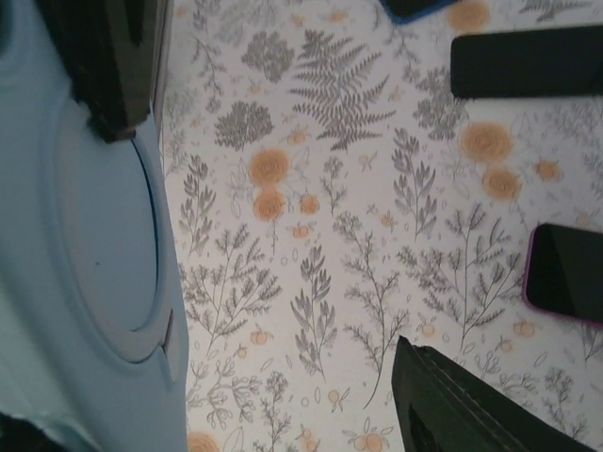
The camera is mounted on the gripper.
Input: Distance, the case at x=28, y=245 to the black phone at x=546, y=61?
Output: 44.4cm
Input: How big is the depth gap between the black phone at x=546, y=61 and the spot at x=466, y=322?
Output: 6.0cm
Input: Estimate the distance from the camera to the case at x=28, y=245.
Output: 4.5cm
Input: For this image, determine the depth of the pink-cased phone at x=598, y=278.
Output: 30.9cm
Input: How far are the spot at x=369, y=276 and the pink-cased phone at x=598, y=278 from each other?
Output: 16.3cm
Input: distance camera the spot at x=369, y=276
Output: 34.2cm
Input: Can you tell me which is farther away, the spot at x=277, y=149 or the spot at x=112, y=360?
Output: the spot at x=277, y=149
